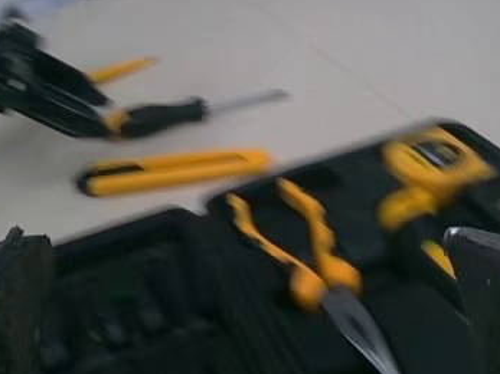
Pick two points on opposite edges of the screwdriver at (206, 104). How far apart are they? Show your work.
Physical span ≈ 14.5 cm
Edges: (110, 129), (270, 89)
Span in pixels = sqrt((270 - 110)^2 + (129 - 89)^2) = 165 px
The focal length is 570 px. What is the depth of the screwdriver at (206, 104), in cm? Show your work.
Depth = focal length * physical span / span in pixels = 570 * 14.5 / 165 = 50.1 cm
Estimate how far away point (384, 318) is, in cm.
26.4
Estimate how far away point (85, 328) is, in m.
0.299
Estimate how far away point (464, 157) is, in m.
0.338
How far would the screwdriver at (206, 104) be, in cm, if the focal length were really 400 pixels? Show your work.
Depth = focal length * physical span / span in pixels = 400 * 14.5 / 165 = 35.2 cm
